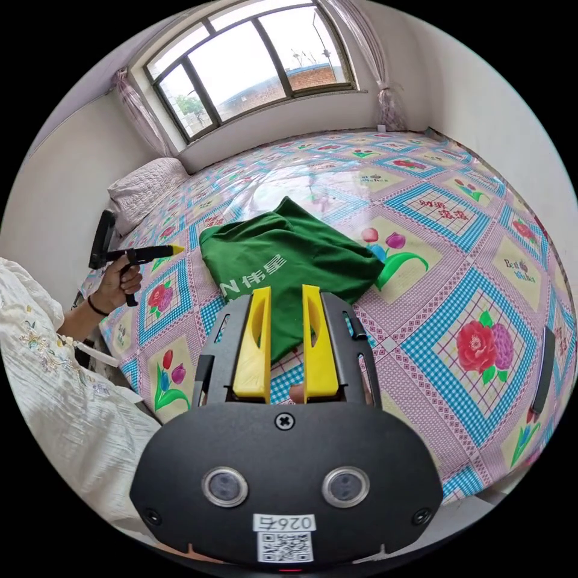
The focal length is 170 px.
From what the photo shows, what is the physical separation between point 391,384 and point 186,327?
0.440 metres

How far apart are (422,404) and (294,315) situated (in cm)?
25.9

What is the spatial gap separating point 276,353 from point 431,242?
0.394 meters

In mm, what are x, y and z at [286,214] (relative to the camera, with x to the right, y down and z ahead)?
(-10, -221, 454)

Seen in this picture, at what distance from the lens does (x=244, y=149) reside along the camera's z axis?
4.871 ft

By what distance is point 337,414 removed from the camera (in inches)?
1.80

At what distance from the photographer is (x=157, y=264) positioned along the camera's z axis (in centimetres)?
60.2

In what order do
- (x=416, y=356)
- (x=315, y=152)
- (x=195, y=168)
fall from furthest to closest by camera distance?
1. (x=195, y=168)
2. (x=315, y=152)
3. (x=416, y=356)

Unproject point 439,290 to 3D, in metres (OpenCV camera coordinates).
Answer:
(0.277, -0.003, 0.240)

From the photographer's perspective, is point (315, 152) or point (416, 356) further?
point (315, 152)

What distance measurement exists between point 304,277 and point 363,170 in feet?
1.887

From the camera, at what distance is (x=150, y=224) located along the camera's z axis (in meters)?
1.067

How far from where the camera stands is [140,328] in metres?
0.426

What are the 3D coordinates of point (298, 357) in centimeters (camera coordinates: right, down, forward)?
(1.4, 10.6, 26.1)

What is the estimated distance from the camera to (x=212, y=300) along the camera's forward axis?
0.384 metres

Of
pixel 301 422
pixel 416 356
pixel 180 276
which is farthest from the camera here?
pixel 180 276

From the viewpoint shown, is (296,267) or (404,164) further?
(404,164)

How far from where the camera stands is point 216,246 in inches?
16.96

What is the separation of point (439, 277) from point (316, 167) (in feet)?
2.263

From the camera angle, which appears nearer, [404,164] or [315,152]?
[404,164]

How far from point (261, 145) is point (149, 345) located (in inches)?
81.20

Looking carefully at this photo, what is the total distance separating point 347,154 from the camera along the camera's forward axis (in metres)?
0.680

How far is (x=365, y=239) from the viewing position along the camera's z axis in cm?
34.6
